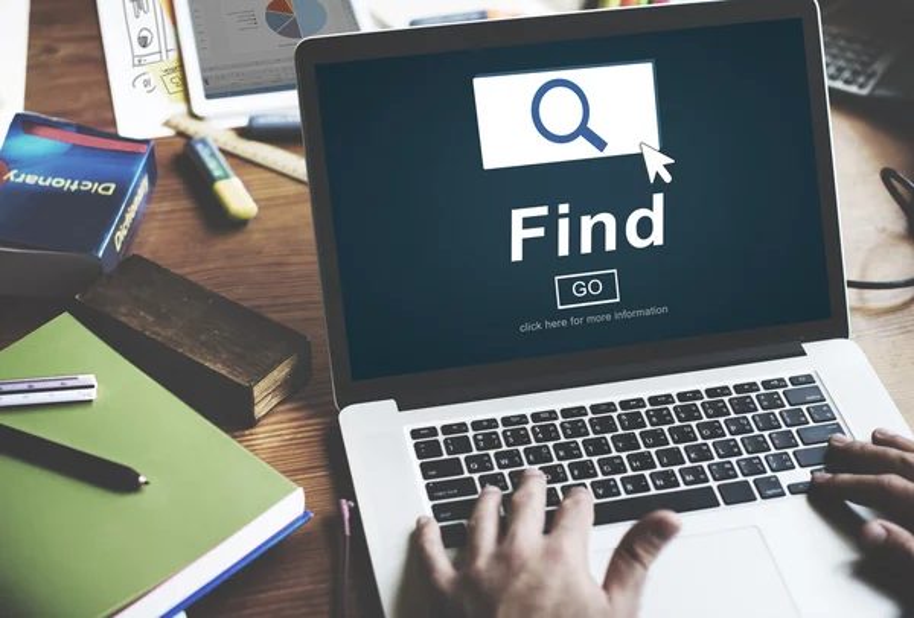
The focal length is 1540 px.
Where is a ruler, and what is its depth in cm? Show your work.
Position in the image: (242, 146)
Endpoints: (168, 119), (306, 172)
Apparent size = sqrt((306 - 168)^2 + (172 - 119)^2) = 148 px
True size ≈ 12.1 cm
Depth = focal length * true size / apparent size = 1540 * 12.1 / 148 = 125.9 cm
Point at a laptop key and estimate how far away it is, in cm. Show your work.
Position in the image: (654, 504)
Endpoints: (594, 513), (716, 496)
Apparent size = sqrt((716 - 594)^2 + (513 - 496)^2) = 123 px
True size ≈ 7.7 cm
Depth = focal length * true size / apparent size = 1540 * 7.7 / 123 = 96.4 cm
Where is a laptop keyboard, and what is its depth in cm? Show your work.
Position in the image: (635, 451)
Endpoints: (419, 472), (843, 430)
Apparent size = sqrt((843 - 419)^2 + (472 - 430)^2) = 426 px
True size ≈ 27.3 cm
Depth = focal length * true size / apparent size = 1540 * 27.3 / 426 = 98.7 cm
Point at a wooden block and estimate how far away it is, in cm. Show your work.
Position in the image: (195, 341)
Endpoints: (89, 289), (296, 390)
Apparent size = sqrt((296 - 89)^2 + (390 - 289)^2) = 230 px
True size ≈ 15.5 cm
Depth = focal length * true size / apparent size = 1540 * 15.5 / 230 = 103.8 cm
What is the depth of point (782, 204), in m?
1.07
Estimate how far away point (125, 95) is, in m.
1.32
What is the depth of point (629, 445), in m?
0.99
